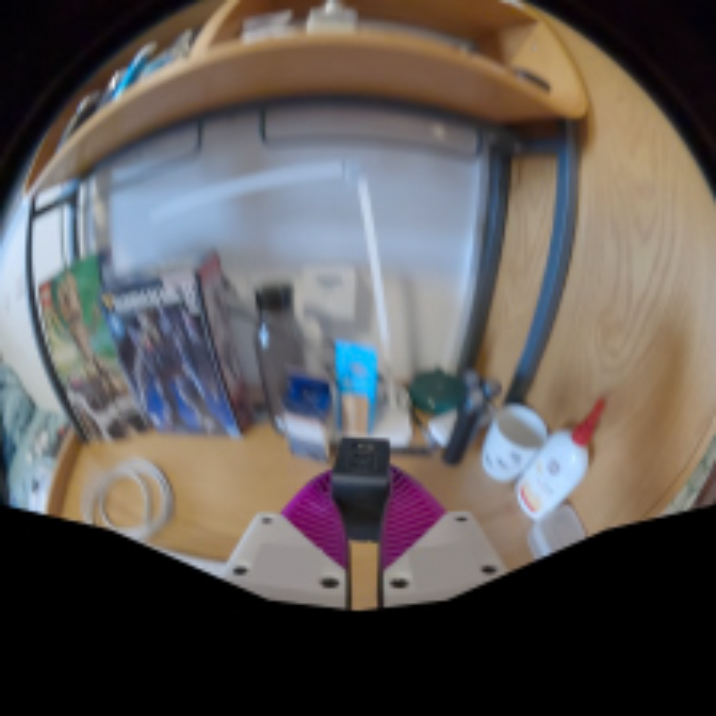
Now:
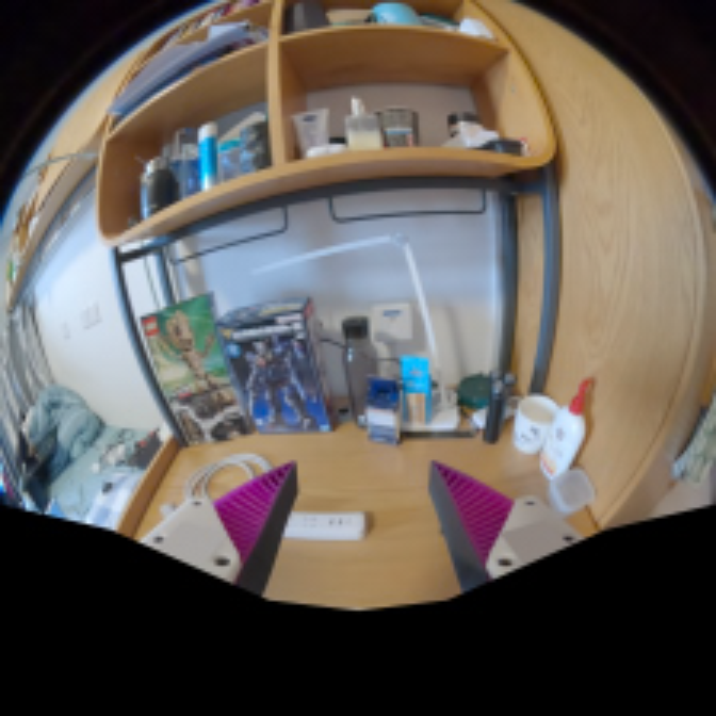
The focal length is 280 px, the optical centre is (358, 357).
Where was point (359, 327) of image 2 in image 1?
[278, 298]
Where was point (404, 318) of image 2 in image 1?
[346, 290]
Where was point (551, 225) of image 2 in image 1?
[568, 192]
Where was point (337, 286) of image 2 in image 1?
[260, 240]
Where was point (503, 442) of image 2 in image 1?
[468, 465]
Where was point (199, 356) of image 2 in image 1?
[86, 332]
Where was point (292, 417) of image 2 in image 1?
[191, 416]
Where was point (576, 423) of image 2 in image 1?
[577, 455]
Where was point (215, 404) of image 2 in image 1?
[107, 394]
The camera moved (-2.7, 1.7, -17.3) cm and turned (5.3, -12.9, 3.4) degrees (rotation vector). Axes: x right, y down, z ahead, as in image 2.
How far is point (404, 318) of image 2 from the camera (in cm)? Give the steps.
Match in image 1: (346, 290)
Lens distortion: small
With the camera's turn undone = (346, 290) rotated by (-5.3, 12.9, -3.4) degrees = (406, 315)
Disparity in y = 315 - 318 = -3 px, too small to triangulate
Depth ≈ 63.6 cm
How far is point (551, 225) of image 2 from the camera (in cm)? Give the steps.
Match in image 1: (568, 192)
Lens distortion: too large to triangulate
Depth ≈ 35.8 cm
